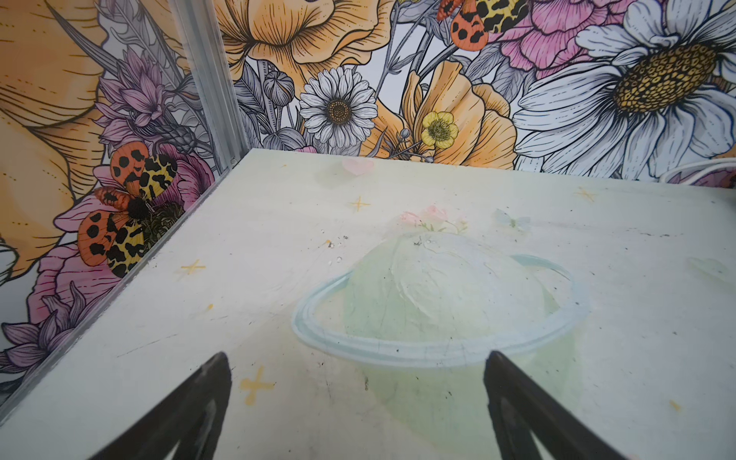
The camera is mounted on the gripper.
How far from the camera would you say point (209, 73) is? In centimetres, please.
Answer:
39.1
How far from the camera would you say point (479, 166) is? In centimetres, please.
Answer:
44.9
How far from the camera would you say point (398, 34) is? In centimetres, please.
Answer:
35.6
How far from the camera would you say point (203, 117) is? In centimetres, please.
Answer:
41.1
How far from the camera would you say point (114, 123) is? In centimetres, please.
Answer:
27.6
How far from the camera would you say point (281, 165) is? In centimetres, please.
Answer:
41.3
